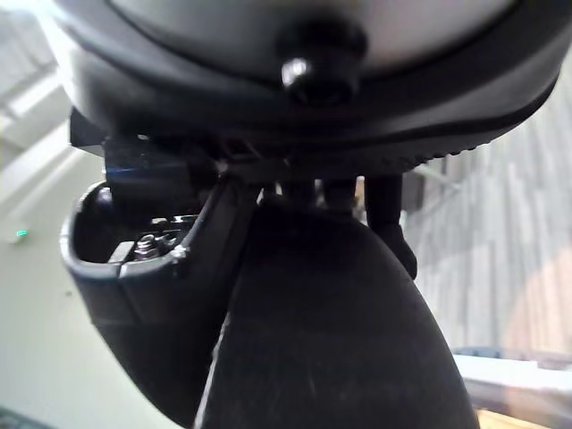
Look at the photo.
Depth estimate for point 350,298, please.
0.061 meters, roughly.

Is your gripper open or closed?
I can't tell for sure, because large dark parts fill the middle of the view and the fingertips aren't clearly visible.

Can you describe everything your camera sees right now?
Large black mechanical parts fill most of the view, with a rounded silver-grey and black piece across the top and some small metal fittings in a recess at the left. Behind them is a pale wall on the left with a small green light, and a blurry grey-brown streaked surface on the right. A white object is partly visible at the lower right.

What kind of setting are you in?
Indoors, in a room

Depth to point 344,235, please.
It's about 0.073 meters away.

